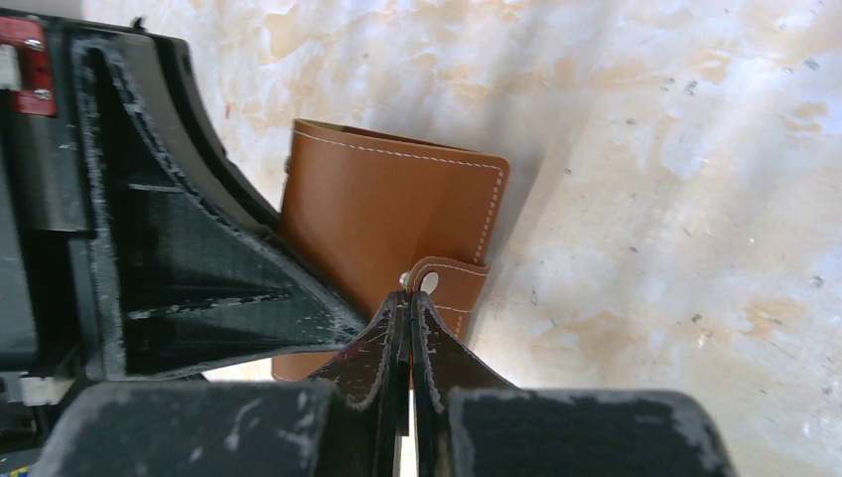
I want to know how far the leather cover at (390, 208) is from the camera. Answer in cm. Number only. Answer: 14.7
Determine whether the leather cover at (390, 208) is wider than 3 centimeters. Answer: yes
